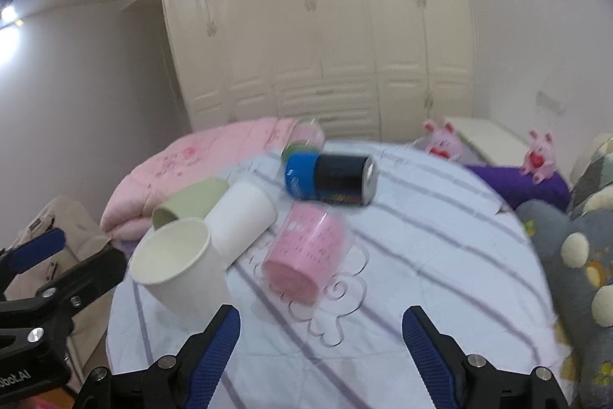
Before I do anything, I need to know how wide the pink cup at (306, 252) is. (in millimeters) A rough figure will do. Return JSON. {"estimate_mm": 57}
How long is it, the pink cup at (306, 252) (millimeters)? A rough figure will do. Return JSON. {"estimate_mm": 84}
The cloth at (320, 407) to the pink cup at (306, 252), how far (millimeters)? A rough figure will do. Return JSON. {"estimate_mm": 116}
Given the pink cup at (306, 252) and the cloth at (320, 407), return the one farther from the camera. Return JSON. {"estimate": "pink cup"}
